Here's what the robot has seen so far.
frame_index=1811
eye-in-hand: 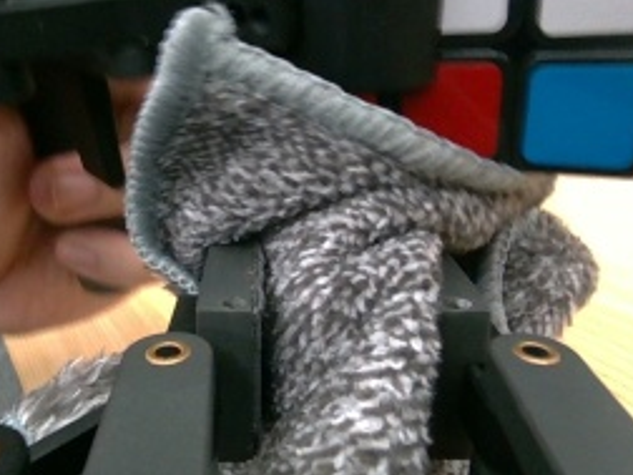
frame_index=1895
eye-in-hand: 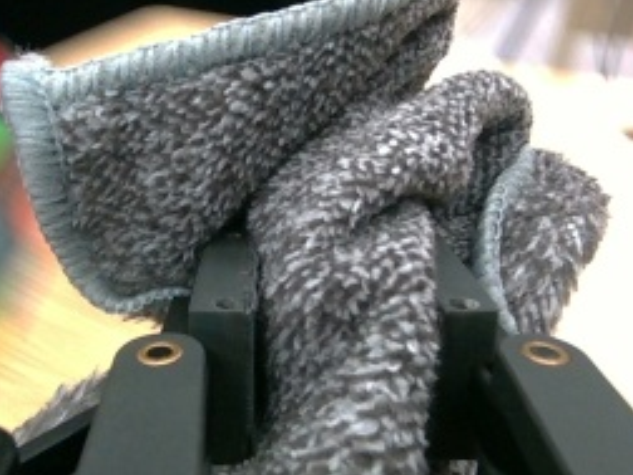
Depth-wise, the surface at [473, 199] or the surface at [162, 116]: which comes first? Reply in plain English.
In the comparison between the surface at [473, 199] and the surface at [162, 116], the closer to the camera is the surface at [162, 116].
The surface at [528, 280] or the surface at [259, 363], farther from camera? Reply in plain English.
Comparing the surface at [528, 280] with the surface at [259, 363], the object at greater depth is the surface at [528, 280].
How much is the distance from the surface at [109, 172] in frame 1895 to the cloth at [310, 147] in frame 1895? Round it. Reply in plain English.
The surface at [109, 172] in frame 1895 and the cloth at [310, 147] in frame 1895 are 3 centimeters apart.
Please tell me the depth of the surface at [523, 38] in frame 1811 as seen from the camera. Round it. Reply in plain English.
The camera sees the surface at [523, 38] in frame 1811 at a depth of 8 centimeters.
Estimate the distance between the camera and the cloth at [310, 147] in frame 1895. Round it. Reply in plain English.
The cloth at [310, 147] in frame 1895 has a depth from the camera of 9 centimeters.
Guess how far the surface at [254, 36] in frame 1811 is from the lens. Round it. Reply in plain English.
Relative to the camera, the surface at [254, 36] in frame 1811 sits at a depth of 8 centimeters.
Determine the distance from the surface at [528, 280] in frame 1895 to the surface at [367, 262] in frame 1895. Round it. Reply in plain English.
The distance from the surface at [528, 280] in frame 1895 to the surface at [367, 262] in frame 1895 is 4 centimeters.
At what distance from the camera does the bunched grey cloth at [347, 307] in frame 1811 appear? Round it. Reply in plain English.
Seen from the camera, the bunched grey cloth at [347, 307] in frame 1811 lies at a depth of 7 centimeters.
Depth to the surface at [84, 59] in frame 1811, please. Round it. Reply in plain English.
The picture puts the surface at [84, 59] in frame 1811 at a depth of 9 centimeters.
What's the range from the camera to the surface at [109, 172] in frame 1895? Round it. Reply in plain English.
Seen from the camera, the surface at [109, 172] in frame 1895 lies at a depth of 8 centimeters.
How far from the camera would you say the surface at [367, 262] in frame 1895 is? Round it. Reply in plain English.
The surface at [367, 262] in frame 1895 lies at roughly 8 centimeters from the camera.
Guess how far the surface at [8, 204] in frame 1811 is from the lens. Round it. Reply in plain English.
The surface at [8, 204] in frame 1811 lies at roughly 14 centimeters from the camera.
